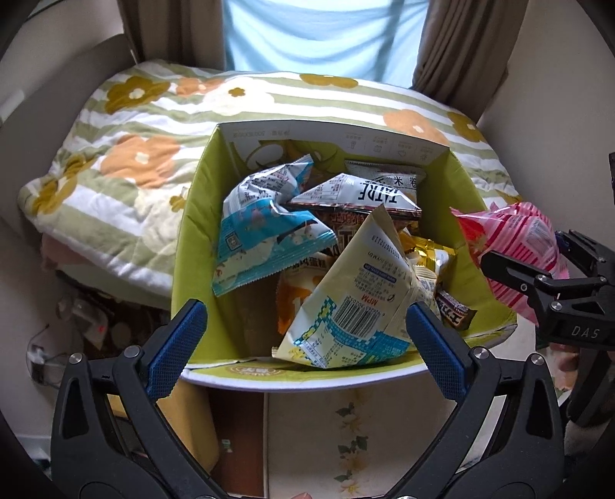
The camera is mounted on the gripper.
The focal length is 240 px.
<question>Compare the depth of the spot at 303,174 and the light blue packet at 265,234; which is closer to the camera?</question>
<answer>light blue packet at 265,234</answer>
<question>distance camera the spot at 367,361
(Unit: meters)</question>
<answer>0.155</answer>
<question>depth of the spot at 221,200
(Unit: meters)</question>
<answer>0.252</answer>
